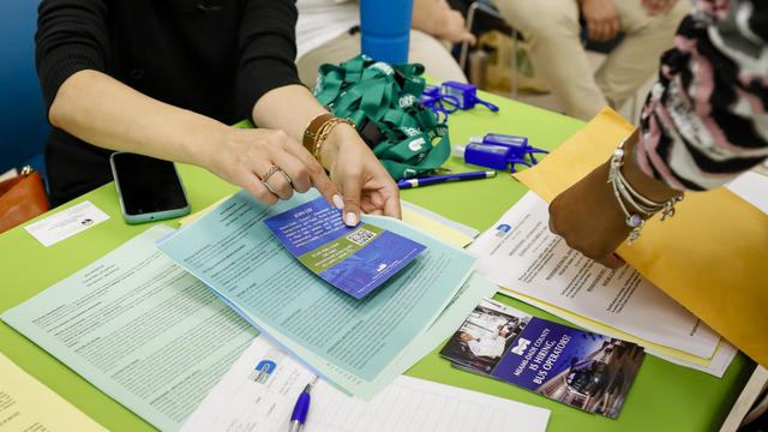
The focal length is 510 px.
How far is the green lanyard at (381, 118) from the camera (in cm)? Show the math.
Opposite edges: (327, 63), (432, 172)
True span across the view ~ 28.9 cm
Span in the image = sqrt((432 - 327)**2 + (172 - 63)**2) = 151 px
Distance = focal length * true span / span in the image = 510 * 28.9 / 151 = 97.6 cm
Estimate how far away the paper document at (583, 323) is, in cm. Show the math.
Opposite edges: (499, 291), (732, 362)
True span across the view ~ 27.9 cm
Span in the image = sqrt((732 - 499)**2 + (362 - 291)**2) = 244 px
Distance = focal length * true span / span in the image = 510 * 27.9 / 244 = 58.3 cm
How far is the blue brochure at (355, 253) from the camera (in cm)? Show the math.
Opposite edges: (269, 217), (395, 275)
True span across the view ~ 18.0 cm
Span in the image = sqrt((395 - 269)**2 + (275 - 217)**2) = 139 px
Distance = focal length * true span / span in the image = 510 * 18.0 / 139 = 66.0 cm
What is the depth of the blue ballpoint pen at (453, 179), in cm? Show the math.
Opposite edges: (397, 185), (496, 172)
True span across the view ~ 17.1 cm
Span in the image = sqrt((496 - 397)**2 + (185 - 172)**2) = 100 px
Distance = focal length * true span / span in the image = 510 * 17.1 / 100 = 87.2 cm
